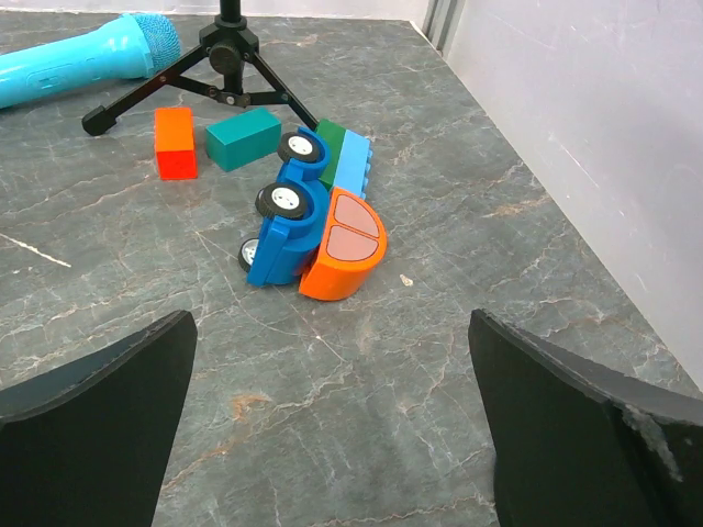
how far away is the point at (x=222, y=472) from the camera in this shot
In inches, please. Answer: About 8.3 in
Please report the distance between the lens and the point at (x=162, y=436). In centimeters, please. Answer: About 11.9 cm
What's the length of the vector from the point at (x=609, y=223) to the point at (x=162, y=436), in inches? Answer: About 14.4 in
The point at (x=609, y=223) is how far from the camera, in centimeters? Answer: About 37.6 cm
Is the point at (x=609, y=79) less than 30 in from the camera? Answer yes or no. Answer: Yes
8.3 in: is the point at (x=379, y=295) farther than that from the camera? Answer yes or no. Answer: Yes
